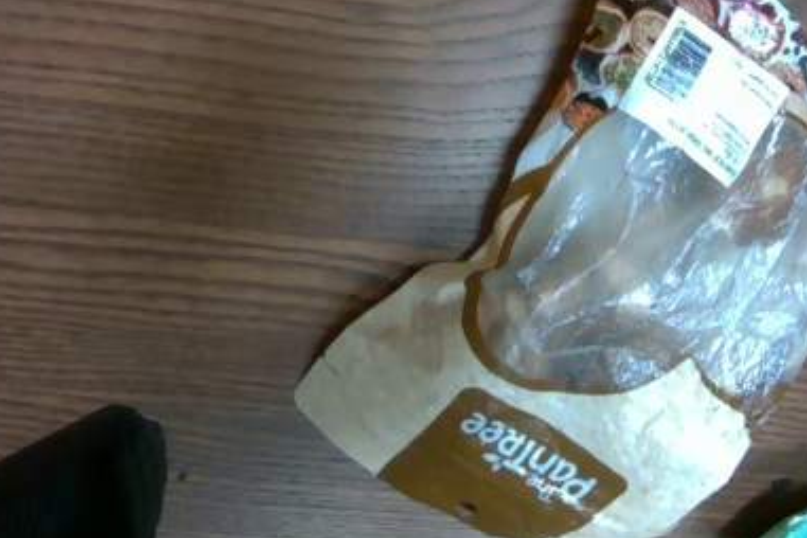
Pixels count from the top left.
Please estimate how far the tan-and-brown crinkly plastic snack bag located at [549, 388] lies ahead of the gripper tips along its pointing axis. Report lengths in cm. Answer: 10.4 cm
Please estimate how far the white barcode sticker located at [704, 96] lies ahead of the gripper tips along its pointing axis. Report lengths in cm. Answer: 14.3 cm
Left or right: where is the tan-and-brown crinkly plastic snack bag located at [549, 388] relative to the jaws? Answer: Right
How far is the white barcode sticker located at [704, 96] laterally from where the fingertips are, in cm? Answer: Right by 7.1 cm
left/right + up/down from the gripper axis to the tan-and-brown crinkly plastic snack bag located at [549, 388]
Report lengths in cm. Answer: Right by 2.2 cm, down by 8.0 cm
